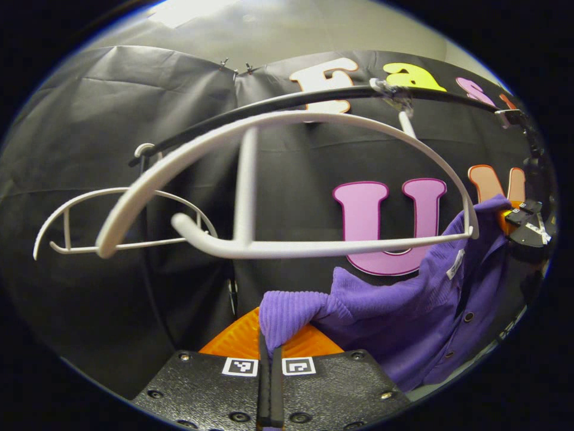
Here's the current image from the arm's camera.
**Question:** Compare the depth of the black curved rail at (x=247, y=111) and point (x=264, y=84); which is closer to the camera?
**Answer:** That would be the black curved rail at (x=247, y=111).

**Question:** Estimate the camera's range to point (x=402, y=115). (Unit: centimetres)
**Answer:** I'd estimate 13.6cm.

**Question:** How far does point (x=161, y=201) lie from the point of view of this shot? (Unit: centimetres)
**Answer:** I'd say 38.7cm.

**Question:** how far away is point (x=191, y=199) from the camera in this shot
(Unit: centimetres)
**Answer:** It's roughly 45.4cm from the lens.

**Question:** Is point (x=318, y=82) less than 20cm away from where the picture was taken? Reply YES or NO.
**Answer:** NO

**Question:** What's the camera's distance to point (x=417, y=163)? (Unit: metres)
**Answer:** Depth: 0.399m.

